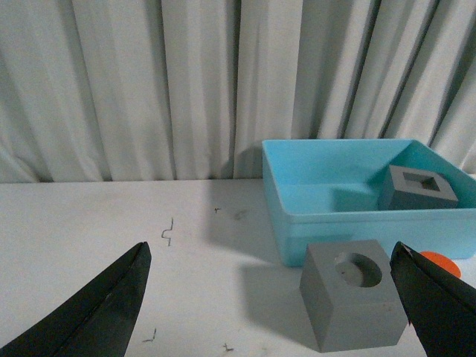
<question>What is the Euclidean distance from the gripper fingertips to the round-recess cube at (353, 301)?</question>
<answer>23.0 cm</answer>
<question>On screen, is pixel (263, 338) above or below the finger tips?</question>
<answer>below</answer>
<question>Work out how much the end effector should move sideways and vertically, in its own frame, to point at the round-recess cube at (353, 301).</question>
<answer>10.3 cm right, 17.3 cm down</answer>
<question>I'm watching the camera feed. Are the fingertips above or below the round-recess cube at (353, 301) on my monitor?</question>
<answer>above</answer>
